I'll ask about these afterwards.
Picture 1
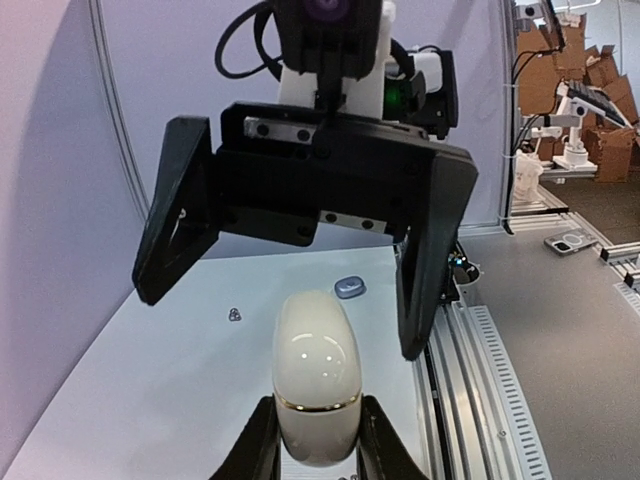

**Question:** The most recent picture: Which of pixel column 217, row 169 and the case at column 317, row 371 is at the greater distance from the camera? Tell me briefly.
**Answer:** The farther one is pixel column 217, row 169.

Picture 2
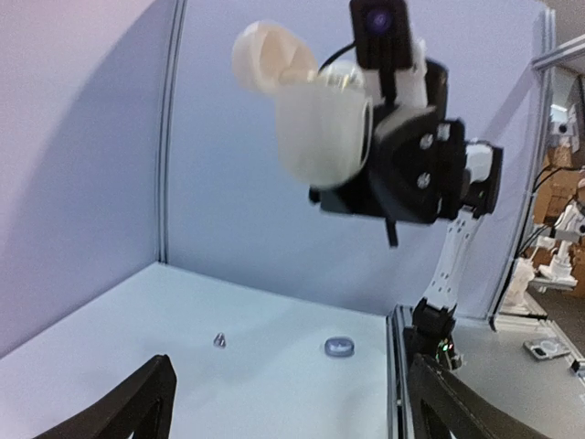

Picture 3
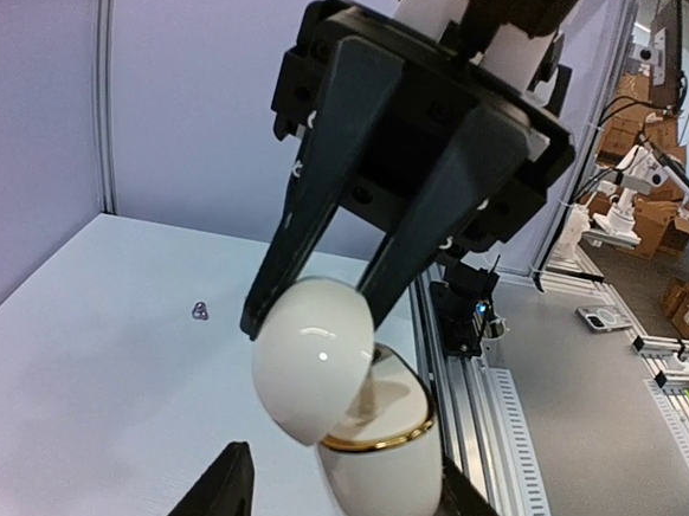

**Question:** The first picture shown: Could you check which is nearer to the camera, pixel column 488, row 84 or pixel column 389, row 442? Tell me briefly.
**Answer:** pixel column 389, row 442

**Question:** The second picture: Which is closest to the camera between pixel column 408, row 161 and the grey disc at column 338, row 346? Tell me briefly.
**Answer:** I'd say pixel column 408, row 161.

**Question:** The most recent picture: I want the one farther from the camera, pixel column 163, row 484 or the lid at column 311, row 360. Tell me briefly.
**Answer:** Pixel column 163, row 484 is the farther one.

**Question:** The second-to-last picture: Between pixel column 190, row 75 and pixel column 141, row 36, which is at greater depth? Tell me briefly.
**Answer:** Pixel column 190, row 75 is deeper.

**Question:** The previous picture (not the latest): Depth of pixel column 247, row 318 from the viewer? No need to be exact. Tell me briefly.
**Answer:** About 70 cm from the camera.

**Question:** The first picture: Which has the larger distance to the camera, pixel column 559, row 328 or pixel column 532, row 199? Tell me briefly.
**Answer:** I think pixel column 532, row 199.

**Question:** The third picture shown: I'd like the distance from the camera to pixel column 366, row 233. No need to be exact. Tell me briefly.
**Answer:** It's 85 cm away.

